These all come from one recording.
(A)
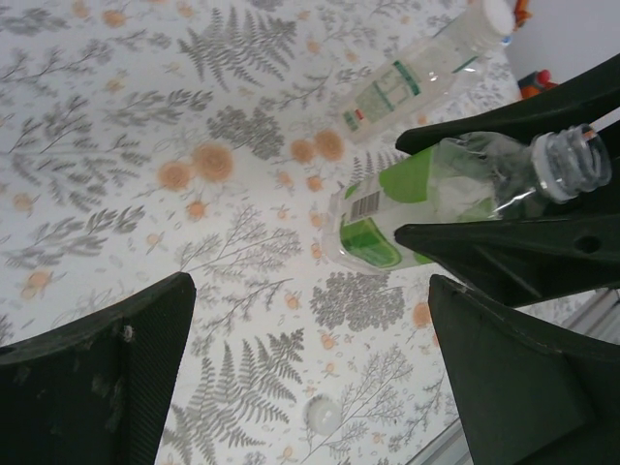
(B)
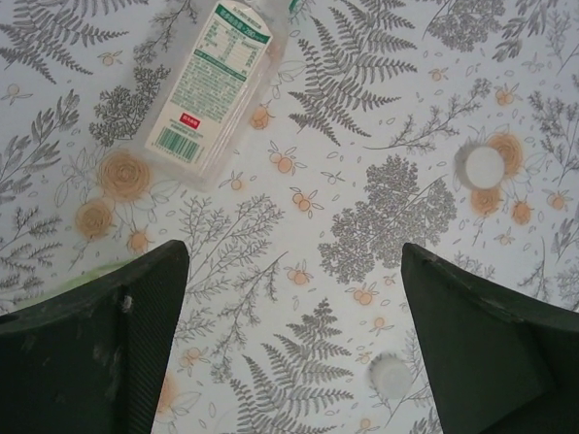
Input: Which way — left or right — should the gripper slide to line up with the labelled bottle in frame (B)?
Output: left
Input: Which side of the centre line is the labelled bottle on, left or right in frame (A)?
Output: right
